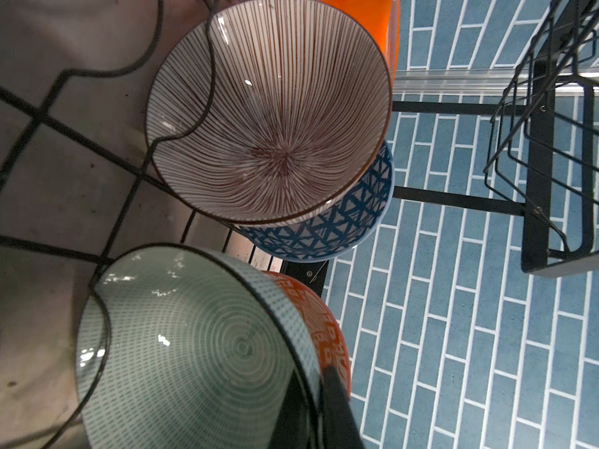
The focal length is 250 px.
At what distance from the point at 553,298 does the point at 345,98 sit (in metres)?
0.550

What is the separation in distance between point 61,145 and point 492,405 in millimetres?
635

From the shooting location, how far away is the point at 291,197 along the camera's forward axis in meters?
0.144

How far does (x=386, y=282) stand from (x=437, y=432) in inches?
10.55

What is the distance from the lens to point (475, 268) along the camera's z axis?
47.5cm

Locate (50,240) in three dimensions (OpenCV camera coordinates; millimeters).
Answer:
(-102, 6, 109)

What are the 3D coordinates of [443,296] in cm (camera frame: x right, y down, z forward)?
(28.7, 13.5, 48.4)

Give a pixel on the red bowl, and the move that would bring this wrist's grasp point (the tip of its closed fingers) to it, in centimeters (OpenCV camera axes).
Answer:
[328, 330], offset (1.4, 0.5, 5.6)

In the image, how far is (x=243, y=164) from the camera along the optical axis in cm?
15.8

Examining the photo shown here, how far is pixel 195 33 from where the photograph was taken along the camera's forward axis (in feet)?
0.445

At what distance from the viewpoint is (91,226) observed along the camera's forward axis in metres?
0.122

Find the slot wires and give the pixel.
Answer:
[108, 328]

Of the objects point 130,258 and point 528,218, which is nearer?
point 130,258

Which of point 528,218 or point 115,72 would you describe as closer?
point 115,72

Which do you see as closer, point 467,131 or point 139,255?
point 139,255

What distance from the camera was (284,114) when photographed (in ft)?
0.520

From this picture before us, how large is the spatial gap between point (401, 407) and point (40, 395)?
54.5 centimetres

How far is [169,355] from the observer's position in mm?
128

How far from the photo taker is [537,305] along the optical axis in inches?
16.96
